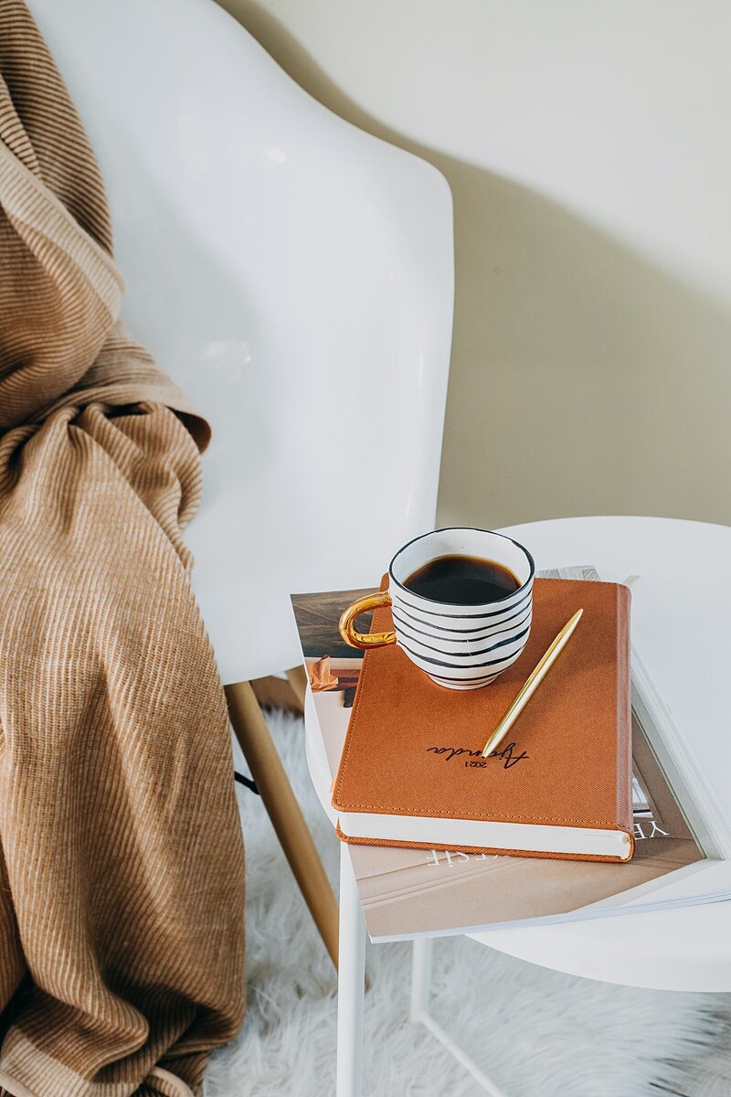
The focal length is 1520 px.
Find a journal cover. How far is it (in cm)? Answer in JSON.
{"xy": [540, 748], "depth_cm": 83.2}
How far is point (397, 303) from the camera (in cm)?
137.9
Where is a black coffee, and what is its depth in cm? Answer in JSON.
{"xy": [462, 580], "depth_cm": 88.3}
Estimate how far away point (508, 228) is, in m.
1.482
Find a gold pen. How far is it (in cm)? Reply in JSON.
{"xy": [532, 685], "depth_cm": 87.0}
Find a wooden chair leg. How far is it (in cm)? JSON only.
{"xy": [283, 810], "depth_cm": 130.2}
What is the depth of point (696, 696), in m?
0.937
